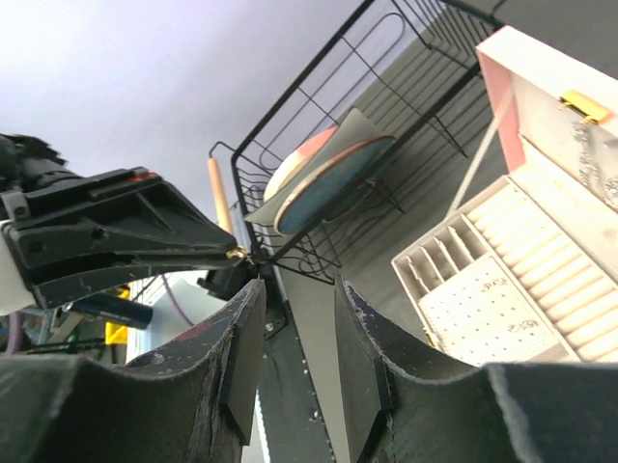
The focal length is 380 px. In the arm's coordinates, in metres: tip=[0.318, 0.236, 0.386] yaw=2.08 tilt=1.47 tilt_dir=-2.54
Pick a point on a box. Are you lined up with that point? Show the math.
Box: pixel (509, 282)
Where the gripper would land if lowered vertically: (534, 400)
Error right in the picture ≈ 0.023 m (measured in the arm's xy plane; from this camera angle, the point appears left of the landing spot)
Error up in the picture ≈ 0.101 m
Picture right, in the arm's axes = (cos(yaw), sin(yaw)) = (cos(2.08), sin(2.08)) = (-0.487, 0.873)
Picture up, in the arm's axes = (-sin(yaw), cos(yaw)) = (-0.873, -0.487)
Move = error right × picture right + error up × picture up = 0.023 × (-0.487, 0.873) + 0.101 × (-0.873, -0.487) = (-0.099, -0.029) m
New position = tip + move = (0.318, 0.236) + (-0.099, -0.029) = (0.219, 0.207) m
Distance to move = √((-0.099)² + (-0.029)²) = 0.103 m
Lined up (within 0.02 m)? 0.103 ≥ 0.02, so no
